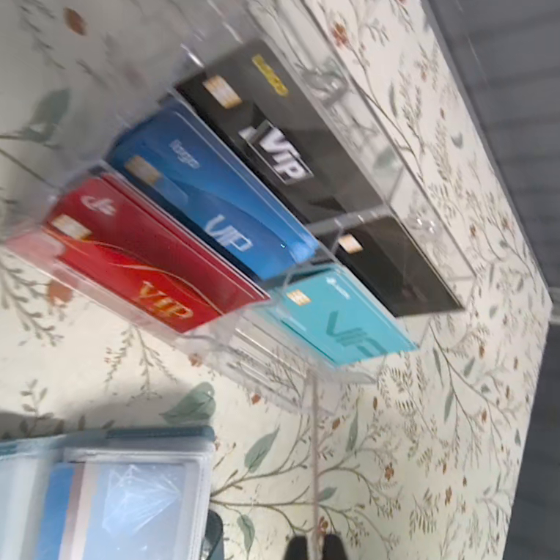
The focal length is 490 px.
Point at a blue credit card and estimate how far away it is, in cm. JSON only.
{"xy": [176, 160], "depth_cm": 17.8}
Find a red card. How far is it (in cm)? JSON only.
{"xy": [108, 234], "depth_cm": 18.6}
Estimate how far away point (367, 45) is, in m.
0.362
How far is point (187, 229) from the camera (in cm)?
18.8
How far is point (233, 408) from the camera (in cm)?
28.3
